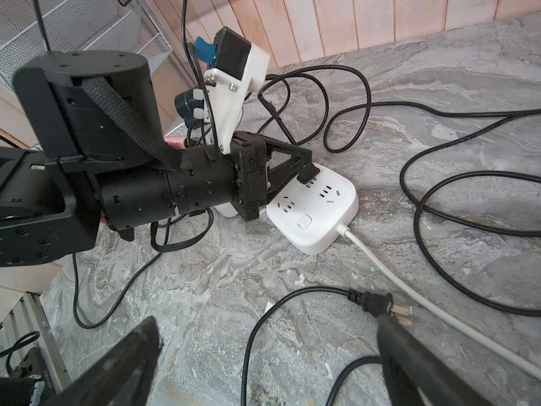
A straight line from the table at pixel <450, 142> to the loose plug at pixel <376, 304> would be 8.0 in long.
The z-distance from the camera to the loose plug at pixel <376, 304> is 8.1 in.
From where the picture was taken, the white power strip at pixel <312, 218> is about 10.6 in away.
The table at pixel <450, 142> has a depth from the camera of 10.6 in.
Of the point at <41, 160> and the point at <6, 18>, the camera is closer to the point at <41, 160>.
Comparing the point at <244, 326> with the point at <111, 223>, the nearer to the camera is the point at <111, 223>.
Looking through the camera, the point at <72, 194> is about 6.3 in away.
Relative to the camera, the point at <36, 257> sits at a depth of 6.6 in.
